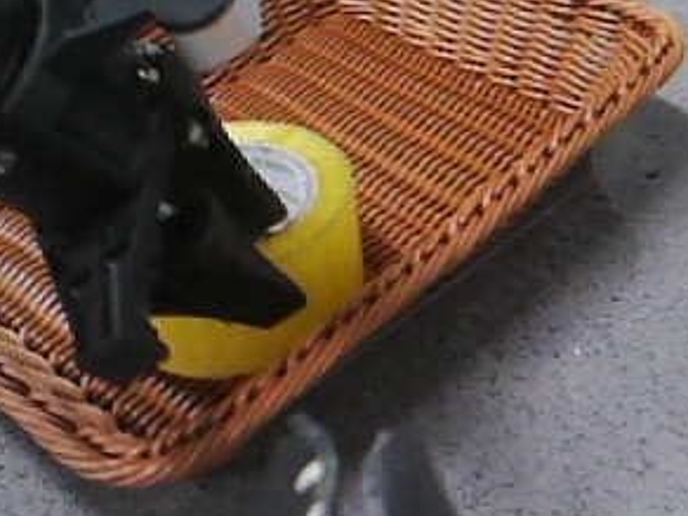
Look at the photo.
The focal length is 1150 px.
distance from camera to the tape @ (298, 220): 44 cm
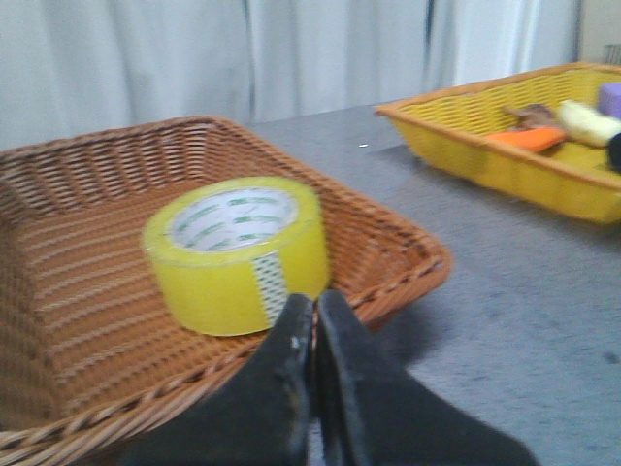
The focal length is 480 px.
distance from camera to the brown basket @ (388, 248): 30 cm
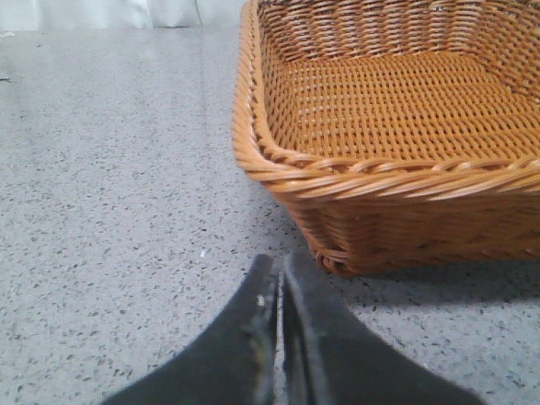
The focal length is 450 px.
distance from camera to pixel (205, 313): 19 cm
